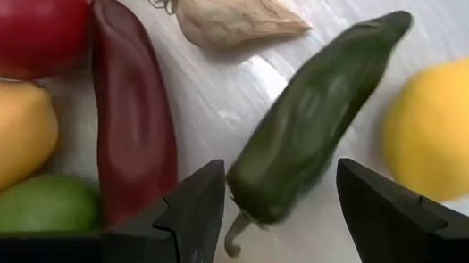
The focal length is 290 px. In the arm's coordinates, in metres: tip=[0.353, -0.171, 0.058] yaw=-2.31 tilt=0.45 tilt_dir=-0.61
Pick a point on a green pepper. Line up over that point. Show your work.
Green pepper: at (278, 169)
Where the gripper would land: (280, 168)
Error right in the image ≈ -0.001 m
Error up in the image ≈ -0.001 m
Image right, in the arm's axes = (cos(yaw), sin(yaw)) = (cos(-2.31), sin(-2.31)) = (-0.674, -0.739)
Image up, in the arm's axes = (-sin(yaw), cos(yaw)) = (0.739, -0.674)
Move = error right × image right + error up × image up = -0.001 × (-0.674, -0.739) + (-0.001) × (0.739, -0.674) = (0.000, 0.001) m
Target = tip + move = (0.353, -0.171) + (0.000, 0.001) = (0.353, -0.170) m
Distance to move = √(0.000² + 0.001²) = 0.001 m
Lined up already (within 0.02 m)? 0.001 < 0.02, so yes
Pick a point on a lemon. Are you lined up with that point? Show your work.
Lemon: at (452, 130)
Where the gripper would land: (280, 168)
Error right in the image ≈ 0.074 m
Error up in the image ≈ 0.017 m
Image right, in the arm's axes = (cos(yaw), sin(yaw)) = (cos(-2.31), sin(-2.31)) = (-0.674, -0.739)
Image up, in the arm's axes = (-sin(yaw), cos(yaw)) = (0.739, -0.674)
Move = error right × image right + error up × image up = 0.074 × (-0.674, -0.739) + 0.017 × (0.739, -0.674) = (-0.037, -0.066) m
Target = tip + move = (0.353, -0.171) + (-0.037, -0.066) = (0.316, -0.237) m
Distance to move = √((-0.037)² + (-0.066)²) = 0.076 m
Lined up (within 0.02 m)? 0.076 ≥ 0.02, so no
